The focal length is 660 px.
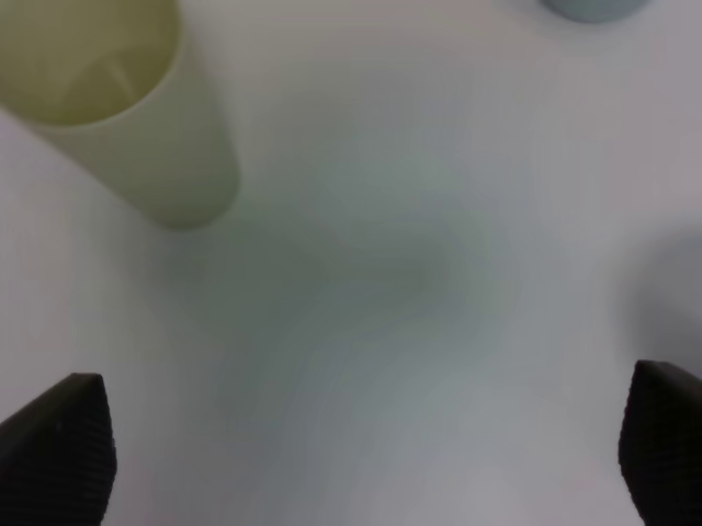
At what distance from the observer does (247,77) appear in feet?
1.154

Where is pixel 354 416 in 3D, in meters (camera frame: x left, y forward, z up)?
(-0.003, 0.286, -0.065)

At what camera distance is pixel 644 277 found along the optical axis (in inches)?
12.02

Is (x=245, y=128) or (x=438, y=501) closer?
(x=438, y=501)

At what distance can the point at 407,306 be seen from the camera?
303mm

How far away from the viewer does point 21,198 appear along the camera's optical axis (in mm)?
331

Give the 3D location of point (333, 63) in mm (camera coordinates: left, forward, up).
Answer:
(8, 353, 109)

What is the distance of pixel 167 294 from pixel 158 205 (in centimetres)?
5.0

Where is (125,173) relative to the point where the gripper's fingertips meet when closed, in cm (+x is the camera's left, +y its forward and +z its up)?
(8.5, 12.0, 6.4)

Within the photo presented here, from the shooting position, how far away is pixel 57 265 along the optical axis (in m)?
0.316

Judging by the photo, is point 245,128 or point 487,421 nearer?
point 487,421

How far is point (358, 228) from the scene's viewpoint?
0.318m

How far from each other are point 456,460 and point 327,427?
0.184 feet

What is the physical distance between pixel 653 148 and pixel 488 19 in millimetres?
110

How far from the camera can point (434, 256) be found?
1.022ft

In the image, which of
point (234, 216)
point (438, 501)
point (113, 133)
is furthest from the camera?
point (234, 216)

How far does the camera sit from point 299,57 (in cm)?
35.5

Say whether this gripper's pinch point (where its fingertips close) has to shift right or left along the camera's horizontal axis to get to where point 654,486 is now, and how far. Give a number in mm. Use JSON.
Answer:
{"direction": "right", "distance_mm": 46}

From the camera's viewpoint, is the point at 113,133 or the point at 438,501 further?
the point at 438,501

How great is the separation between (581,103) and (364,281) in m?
0.147

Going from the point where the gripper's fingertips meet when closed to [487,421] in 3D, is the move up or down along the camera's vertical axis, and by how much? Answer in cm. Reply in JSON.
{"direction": "down", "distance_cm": 3.6}

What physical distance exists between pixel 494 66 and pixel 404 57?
47 mm

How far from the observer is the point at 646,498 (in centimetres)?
11.3

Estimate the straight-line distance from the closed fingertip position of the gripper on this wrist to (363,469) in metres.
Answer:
0.168

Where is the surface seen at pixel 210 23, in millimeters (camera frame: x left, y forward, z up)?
(76, 365, 134)

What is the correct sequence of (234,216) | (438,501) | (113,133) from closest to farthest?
(113,133)
(438,501)
(234,216)

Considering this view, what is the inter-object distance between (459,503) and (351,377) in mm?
68
